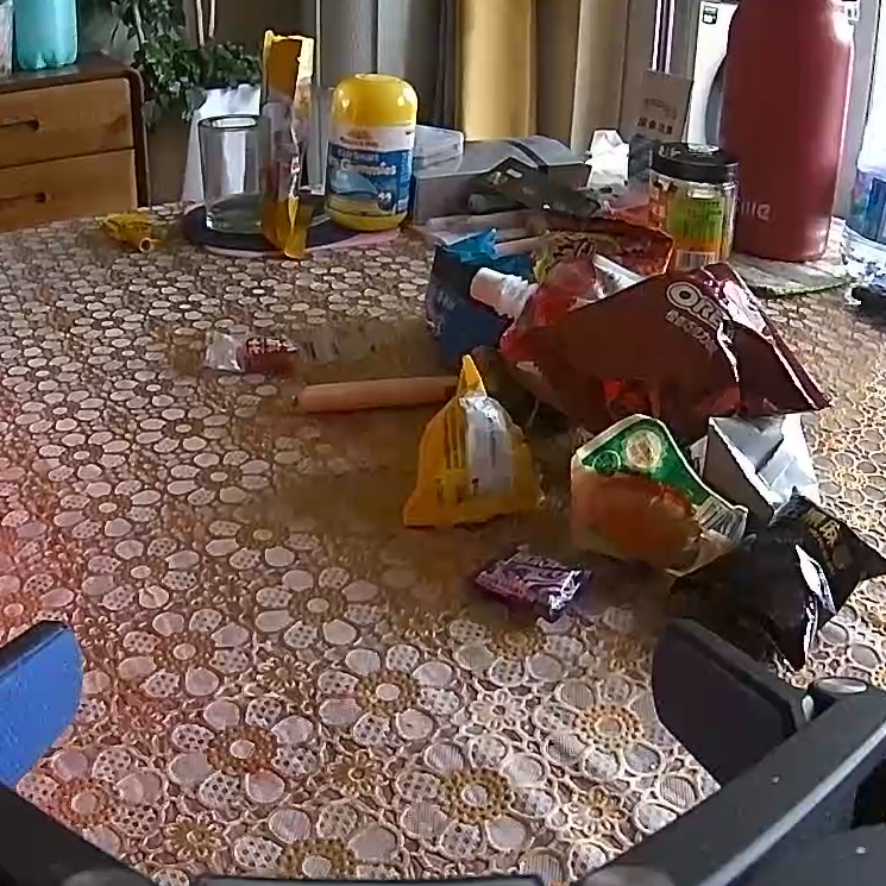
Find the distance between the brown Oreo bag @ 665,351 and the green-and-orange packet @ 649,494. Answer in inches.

About 2.4 inches apart.

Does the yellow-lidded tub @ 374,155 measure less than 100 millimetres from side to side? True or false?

True.

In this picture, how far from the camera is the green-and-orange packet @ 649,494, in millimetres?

I'd say 285 millimetres.

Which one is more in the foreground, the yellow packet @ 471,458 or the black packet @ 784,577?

The black packet, I think.

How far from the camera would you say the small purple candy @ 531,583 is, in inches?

Approximately 11.3 inches.

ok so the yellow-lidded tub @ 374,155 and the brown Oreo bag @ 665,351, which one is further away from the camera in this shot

The yellow-lidded tub is the farther one.

